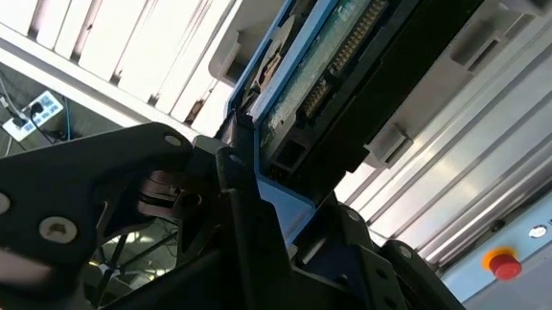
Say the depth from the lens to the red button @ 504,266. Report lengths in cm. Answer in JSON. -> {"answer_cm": 41.3}
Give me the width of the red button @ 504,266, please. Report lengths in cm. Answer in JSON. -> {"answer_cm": 2.8}
